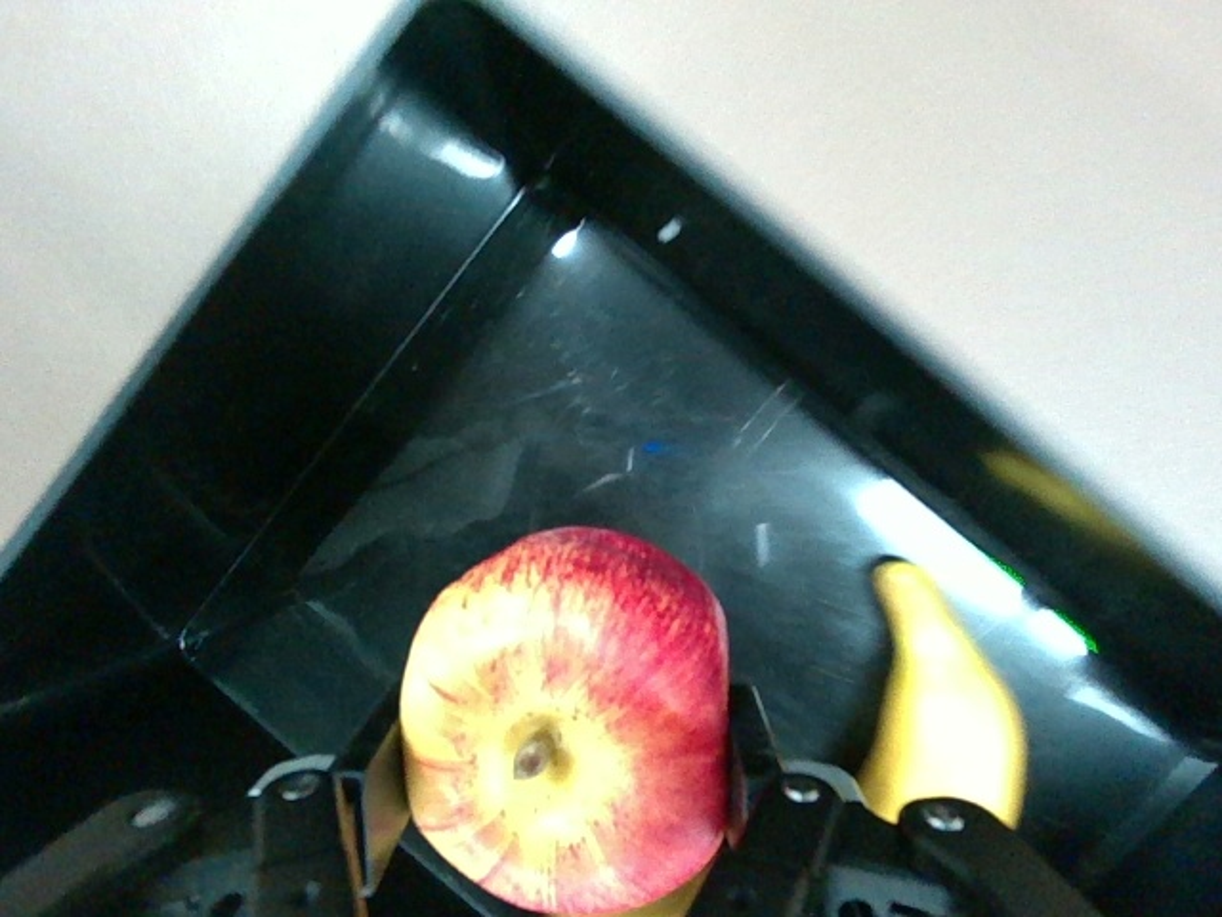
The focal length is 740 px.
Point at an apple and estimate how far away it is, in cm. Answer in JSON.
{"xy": [566, 717], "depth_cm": 12.8}
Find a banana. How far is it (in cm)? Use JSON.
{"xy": [951, 734], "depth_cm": 22.4}
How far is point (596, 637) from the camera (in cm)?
12.9
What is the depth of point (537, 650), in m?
0.128
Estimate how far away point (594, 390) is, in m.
0.258
